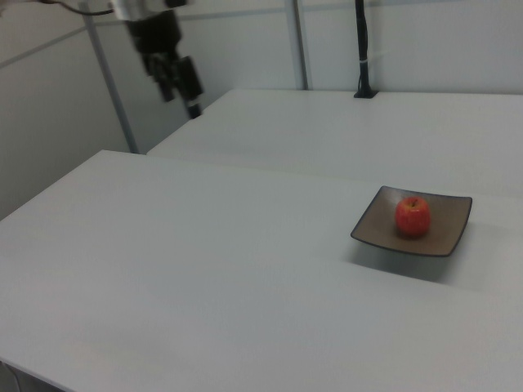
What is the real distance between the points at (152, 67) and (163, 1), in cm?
12.9
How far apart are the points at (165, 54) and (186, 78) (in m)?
0.049
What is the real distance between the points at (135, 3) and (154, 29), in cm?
4.4
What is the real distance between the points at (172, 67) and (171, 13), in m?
0.076
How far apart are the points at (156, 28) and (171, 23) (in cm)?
2.5
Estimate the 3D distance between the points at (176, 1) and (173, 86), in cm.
13.1
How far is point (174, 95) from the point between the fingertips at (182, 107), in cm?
4.4
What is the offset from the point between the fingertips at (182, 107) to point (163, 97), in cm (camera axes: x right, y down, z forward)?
-3.5, -2.0, 2.0
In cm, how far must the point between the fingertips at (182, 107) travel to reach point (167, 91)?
4.6
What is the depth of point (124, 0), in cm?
67.3
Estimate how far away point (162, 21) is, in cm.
70.6
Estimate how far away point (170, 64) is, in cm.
73.9
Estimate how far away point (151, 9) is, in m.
0.681
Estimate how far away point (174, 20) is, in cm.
72.7
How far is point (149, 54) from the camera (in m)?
0.731
